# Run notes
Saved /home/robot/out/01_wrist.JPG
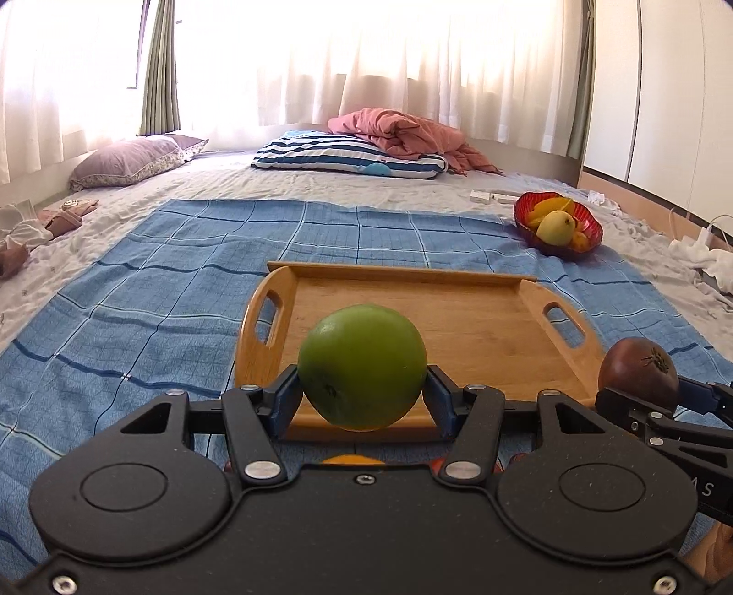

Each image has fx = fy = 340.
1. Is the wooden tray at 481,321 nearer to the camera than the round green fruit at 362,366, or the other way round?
the round green fruit
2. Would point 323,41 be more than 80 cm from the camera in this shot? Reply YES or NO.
YES
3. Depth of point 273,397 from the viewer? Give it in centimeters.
10.9 cm
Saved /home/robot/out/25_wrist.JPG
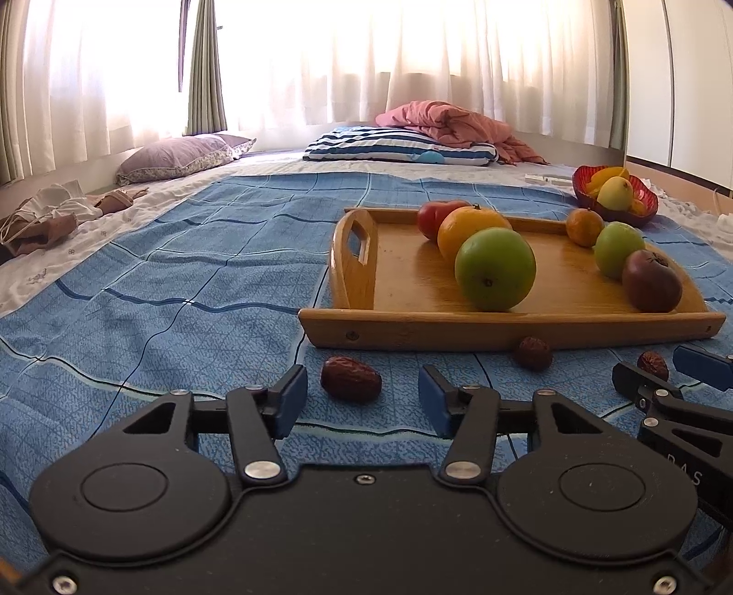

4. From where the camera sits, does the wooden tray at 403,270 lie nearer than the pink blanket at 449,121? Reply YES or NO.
YES
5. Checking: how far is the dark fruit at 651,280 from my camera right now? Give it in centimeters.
20.8 cm
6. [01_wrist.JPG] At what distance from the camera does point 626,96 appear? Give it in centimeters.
103.4 cm
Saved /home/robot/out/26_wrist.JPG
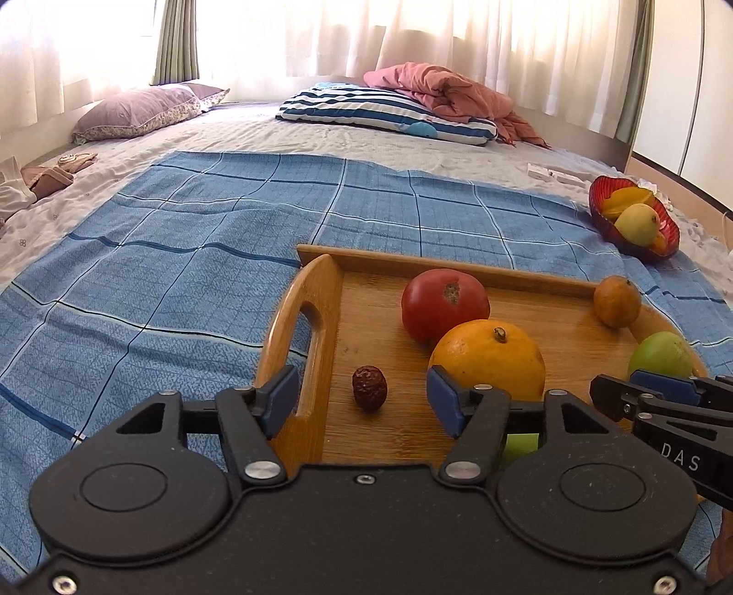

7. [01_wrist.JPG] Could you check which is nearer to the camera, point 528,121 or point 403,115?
point 403,115
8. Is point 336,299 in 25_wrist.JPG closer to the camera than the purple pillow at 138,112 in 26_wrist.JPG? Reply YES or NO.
YES
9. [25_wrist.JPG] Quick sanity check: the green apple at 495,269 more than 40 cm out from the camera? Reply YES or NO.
NO
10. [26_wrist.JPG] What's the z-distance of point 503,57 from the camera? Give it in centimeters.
119.2 cm
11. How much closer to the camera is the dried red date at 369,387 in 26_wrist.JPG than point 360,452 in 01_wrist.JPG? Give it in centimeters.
4.7 cm
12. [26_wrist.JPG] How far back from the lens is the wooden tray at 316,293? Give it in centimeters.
23.4 cm
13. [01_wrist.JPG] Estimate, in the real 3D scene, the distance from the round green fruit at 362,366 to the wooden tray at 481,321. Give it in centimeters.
28.9 cm
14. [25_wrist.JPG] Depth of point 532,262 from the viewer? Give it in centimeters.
21.4 cm
